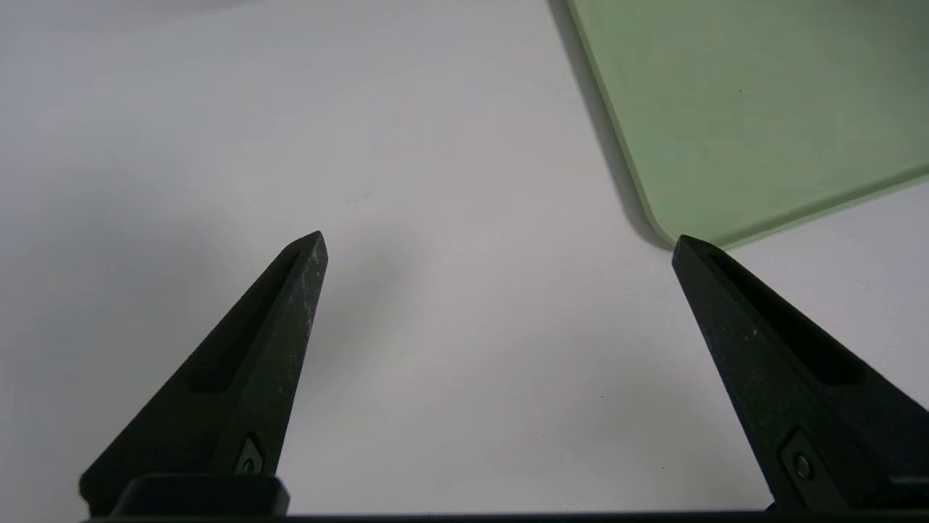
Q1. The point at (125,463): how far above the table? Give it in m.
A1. ~0.189 m

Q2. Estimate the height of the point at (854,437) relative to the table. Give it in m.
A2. ~0.193 m

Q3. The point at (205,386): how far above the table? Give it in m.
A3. ~0.176 m

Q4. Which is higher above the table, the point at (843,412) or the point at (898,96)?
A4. the point at (843,412)

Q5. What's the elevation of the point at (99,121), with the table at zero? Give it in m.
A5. ~0.000 m

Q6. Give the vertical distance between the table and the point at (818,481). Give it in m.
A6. ~0.185 m

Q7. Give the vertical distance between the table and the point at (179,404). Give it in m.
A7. ~0.181 m

